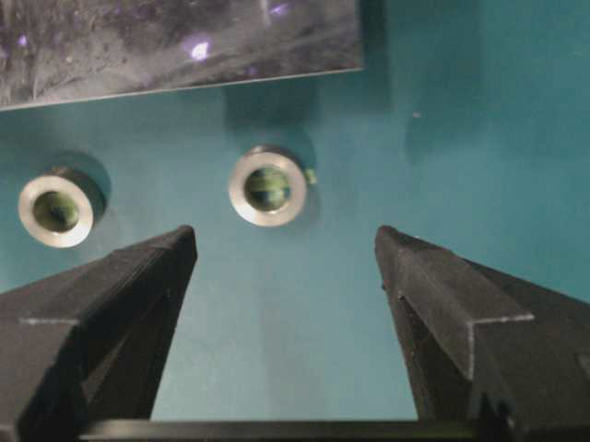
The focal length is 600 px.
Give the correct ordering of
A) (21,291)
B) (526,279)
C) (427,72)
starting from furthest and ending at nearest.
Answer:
(526,279), (427,72), (21,291)

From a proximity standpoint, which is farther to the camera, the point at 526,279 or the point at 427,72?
the point at 526,279

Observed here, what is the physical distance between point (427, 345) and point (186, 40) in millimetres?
100

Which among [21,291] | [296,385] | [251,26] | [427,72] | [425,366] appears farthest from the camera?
[296,385]

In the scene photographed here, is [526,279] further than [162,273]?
Yes

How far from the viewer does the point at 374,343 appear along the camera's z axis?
219mm

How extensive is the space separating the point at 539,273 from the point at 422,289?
0.103m

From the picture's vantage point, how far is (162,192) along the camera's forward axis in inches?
7.94

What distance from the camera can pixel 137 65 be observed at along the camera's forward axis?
0.534 ft

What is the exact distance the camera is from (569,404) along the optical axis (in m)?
0.077

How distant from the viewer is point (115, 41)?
16.1 centimetres

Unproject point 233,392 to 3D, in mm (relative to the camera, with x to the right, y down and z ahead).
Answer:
(-22, 63, 230)

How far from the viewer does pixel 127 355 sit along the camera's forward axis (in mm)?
124

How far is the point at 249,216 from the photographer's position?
0.197m

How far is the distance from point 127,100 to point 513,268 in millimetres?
140

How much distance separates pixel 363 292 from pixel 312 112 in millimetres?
66

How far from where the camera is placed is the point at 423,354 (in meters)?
0.126

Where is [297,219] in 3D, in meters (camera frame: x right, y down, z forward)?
(0.002, -0.003, 0.203)

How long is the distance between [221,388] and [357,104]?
0.118 m

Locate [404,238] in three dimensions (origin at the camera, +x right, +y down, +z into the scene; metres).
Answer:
(0.026, 0.002, 0.141)

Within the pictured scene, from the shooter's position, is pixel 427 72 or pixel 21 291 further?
pixel 427 72

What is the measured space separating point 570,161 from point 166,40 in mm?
130

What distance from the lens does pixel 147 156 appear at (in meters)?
0.197
